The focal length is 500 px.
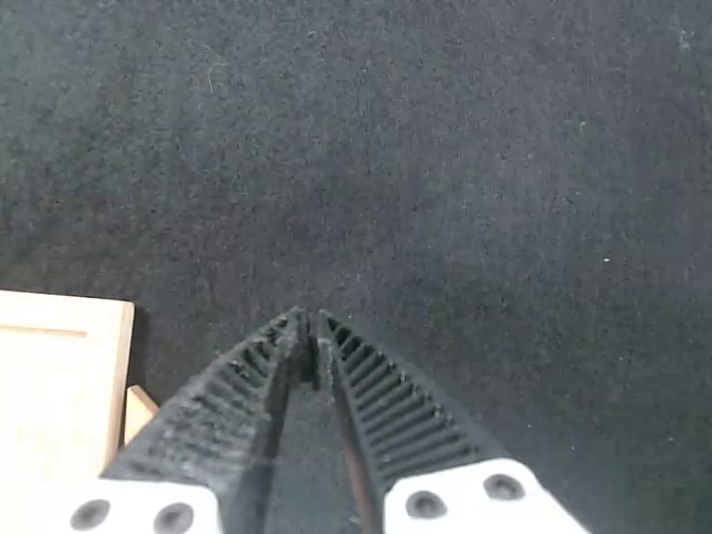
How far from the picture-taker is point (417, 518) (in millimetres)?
73

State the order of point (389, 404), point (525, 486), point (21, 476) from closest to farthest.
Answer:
point (525, 486)
point (389, 404)
point (21, 476)

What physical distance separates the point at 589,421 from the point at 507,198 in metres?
0.075

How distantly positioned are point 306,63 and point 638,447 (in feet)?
0.539

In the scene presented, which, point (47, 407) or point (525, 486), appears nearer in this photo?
point (525, 486)

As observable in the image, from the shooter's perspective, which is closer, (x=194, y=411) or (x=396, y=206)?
(x=194, y=411)

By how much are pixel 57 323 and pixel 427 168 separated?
129 millimetres

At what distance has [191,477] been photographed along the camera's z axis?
78 mm

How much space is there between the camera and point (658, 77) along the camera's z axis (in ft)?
0.567

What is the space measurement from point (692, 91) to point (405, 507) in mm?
174

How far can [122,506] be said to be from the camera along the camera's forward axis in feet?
0.234

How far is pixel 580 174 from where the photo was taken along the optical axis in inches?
6.64

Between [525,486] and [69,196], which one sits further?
[69,196]

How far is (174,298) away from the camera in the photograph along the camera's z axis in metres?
0.165

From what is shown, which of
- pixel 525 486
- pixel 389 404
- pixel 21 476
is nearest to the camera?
pixel 525 486

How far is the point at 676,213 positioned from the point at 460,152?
74 millimetres

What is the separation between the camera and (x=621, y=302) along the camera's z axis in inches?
6.42

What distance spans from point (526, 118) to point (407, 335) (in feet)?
0.274

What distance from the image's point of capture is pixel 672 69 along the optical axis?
0.568 feet

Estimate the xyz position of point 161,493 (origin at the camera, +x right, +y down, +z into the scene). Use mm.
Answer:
(-27, 34, 74)

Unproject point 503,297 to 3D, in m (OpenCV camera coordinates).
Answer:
(0.050, 0.013, 0.163)

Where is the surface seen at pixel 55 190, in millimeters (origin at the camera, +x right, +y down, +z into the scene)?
(-99, -23, 170)

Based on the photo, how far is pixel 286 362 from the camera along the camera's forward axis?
0.112 meters
